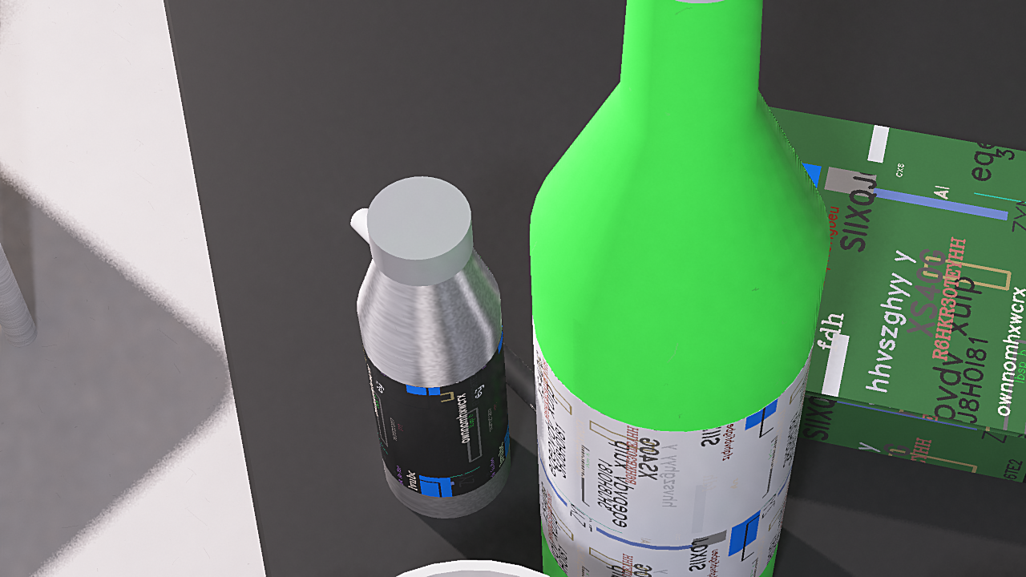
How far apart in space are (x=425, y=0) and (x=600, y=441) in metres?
0.328

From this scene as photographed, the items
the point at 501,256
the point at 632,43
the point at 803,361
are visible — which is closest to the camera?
the point at 632,43

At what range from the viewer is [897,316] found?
657mm

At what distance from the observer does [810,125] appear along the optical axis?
707 millimetres

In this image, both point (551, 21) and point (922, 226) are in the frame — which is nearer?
point (922, 226)

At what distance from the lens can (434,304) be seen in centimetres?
55.7

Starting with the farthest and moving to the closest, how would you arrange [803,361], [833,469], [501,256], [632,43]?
1. [501,256]
2. [833,469]
3. [803,361]
4. [632,43]

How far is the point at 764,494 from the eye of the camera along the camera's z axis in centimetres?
54.0

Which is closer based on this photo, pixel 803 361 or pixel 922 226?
pixel 803 361

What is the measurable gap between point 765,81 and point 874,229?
10.4cm

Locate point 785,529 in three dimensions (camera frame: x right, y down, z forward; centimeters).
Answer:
(9.2, 8.1, 64.3)

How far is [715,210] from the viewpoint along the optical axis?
0.443 meters

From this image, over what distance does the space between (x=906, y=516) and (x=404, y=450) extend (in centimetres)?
17.1

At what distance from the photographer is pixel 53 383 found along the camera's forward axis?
174.2cm

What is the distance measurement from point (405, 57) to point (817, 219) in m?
0.329

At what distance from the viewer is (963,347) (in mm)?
649

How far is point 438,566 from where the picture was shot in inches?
20.14

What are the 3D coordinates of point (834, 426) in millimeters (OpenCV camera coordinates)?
(110, 47, 652)

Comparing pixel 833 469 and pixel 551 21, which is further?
pixel 551 21

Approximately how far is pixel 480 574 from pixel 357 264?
0.222m

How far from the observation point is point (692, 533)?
1.767ft

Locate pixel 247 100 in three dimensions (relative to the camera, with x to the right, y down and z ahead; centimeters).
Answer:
(-10.6, -7.5, 76.0)

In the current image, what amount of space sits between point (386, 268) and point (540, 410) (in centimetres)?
6.0
